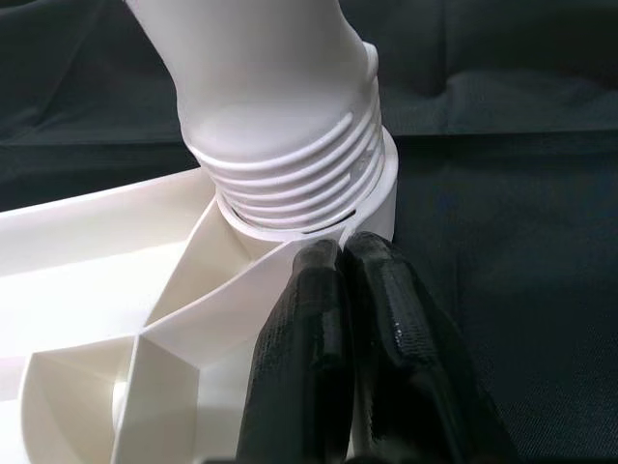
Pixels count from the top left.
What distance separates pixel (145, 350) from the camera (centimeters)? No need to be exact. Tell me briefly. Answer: Roughly 13 centimetres from the viewpoint.
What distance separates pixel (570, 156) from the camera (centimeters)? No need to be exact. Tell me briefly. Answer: Roughly 17 centimetres from the viewpoint.
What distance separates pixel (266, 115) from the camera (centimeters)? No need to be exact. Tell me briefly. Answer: Roughly 9 centimetres from the viewpoint.
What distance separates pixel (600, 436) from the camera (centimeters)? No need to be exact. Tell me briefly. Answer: Roughly 12 centimetres from the viewpoint.
